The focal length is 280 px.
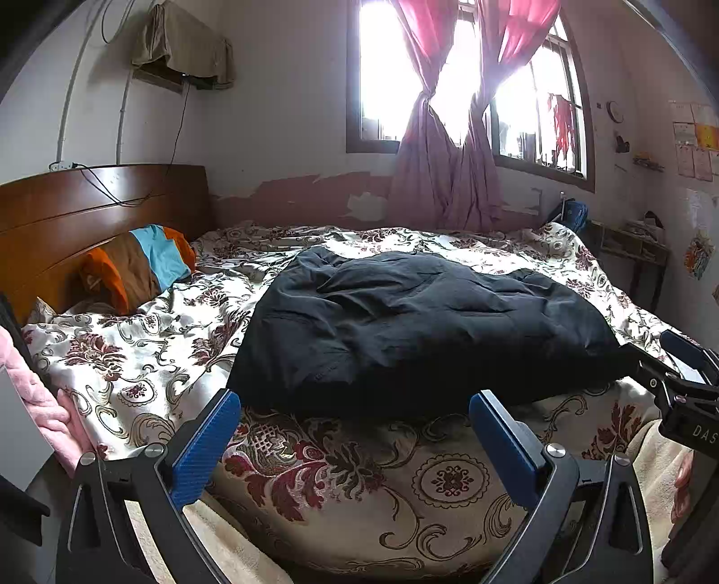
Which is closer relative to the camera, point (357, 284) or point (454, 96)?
point (357, 284)

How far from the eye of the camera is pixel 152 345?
46.1 cm

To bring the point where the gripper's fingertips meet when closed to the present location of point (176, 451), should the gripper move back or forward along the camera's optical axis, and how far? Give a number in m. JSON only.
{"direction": "back", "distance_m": 0.067}

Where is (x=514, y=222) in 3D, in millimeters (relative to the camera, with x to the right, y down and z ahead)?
(985, -553, 1441)

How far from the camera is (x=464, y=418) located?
0.958 feet

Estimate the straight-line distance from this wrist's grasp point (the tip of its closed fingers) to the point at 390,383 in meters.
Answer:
0.14

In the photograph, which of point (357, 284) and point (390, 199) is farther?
point (390, 199)

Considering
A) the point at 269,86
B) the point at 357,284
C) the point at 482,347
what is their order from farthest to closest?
the point at 269,86 → the point at 357,284 → the point at 482,347

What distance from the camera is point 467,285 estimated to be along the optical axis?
335mm

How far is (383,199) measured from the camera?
4.783 ft

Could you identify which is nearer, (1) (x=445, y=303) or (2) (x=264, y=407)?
(2) (x=264, y=407)

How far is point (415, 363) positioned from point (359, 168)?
141.2 cm

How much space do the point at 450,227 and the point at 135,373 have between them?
5.015ft

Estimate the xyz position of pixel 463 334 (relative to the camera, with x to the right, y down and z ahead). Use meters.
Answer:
(0.112, 0.023, 0.269)

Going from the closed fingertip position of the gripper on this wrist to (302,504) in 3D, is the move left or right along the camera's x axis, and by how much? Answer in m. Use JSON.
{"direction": "left", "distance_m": 0.045}

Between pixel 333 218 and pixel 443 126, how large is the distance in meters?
0.85

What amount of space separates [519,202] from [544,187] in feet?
0.80

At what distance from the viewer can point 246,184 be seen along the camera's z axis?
142.5 cm

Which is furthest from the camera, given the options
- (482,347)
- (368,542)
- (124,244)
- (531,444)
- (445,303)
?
(124,244)

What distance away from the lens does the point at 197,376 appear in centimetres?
35.6

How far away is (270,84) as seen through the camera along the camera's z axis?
115.6cm

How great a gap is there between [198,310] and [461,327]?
61.2 cm

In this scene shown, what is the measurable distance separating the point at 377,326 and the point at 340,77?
1.59 metres

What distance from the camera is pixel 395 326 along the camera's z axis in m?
0.30

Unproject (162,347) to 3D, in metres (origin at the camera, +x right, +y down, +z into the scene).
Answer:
(-0.384, 0.072, 0.453)

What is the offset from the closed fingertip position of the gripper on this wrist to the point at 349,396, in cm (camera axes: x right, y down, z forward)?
(-0.4, 4.7, 12.8)

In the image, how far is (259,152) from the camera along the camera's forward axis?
4.412ft
